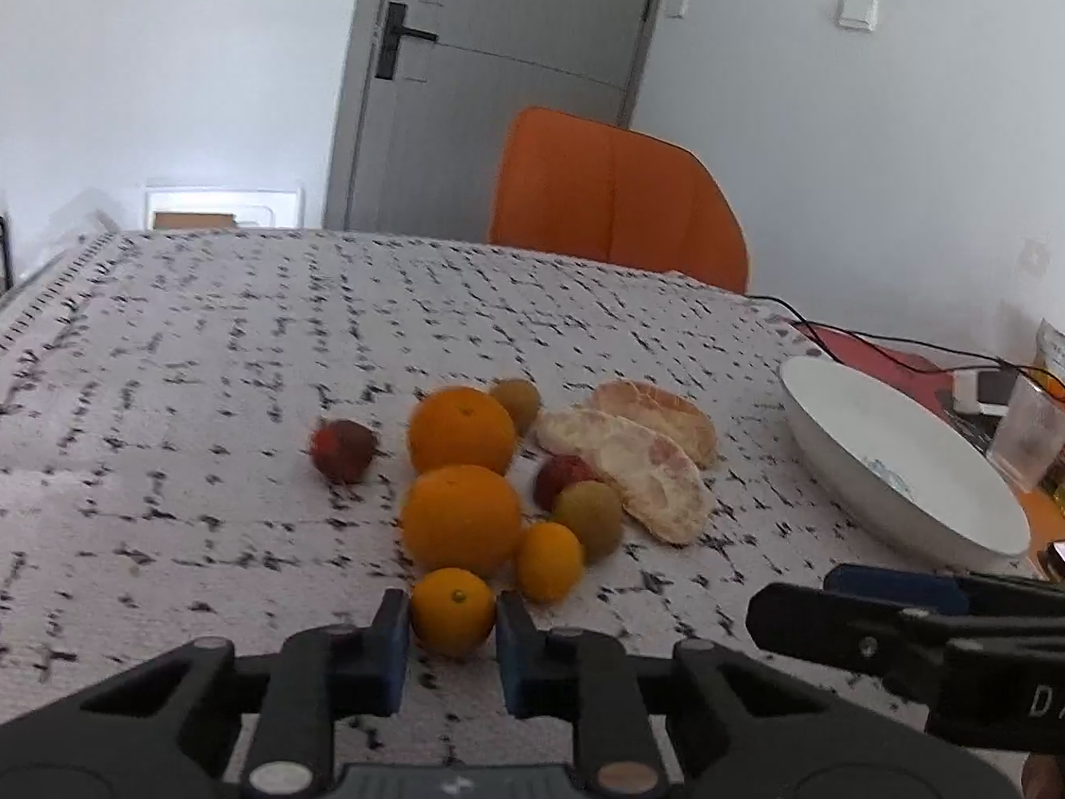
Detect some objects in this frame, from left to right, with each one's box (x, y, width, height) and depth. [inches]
brown round fruit: [309, 419, 69, 66], 8.3 in
orange: [400, 465, 122, 111], 7.1 in
orange: [407, 387, 110, 88], 8.4 in
orange: [410, 568, 86, 89], 5.5 in
orange chair: [488, 107, 260, 185], 29.7 in
brown round fruit: [488, 379, 53, 58], 10.4 in
orange: [515, 522, 70, 81], 7.3 in
brown round fruit: [533, 455, 65, 57], 8.8 in
peeled pomelo segment: [535, 408, 181, 137], 9.3 in
brown round fruit: [552, 481, 72, 82], 8.0 in
peeled pomelo segment: [589, 380, 129, 88], 11.2 in
white bowl: [779, 357, 252, 214], 13.0 in

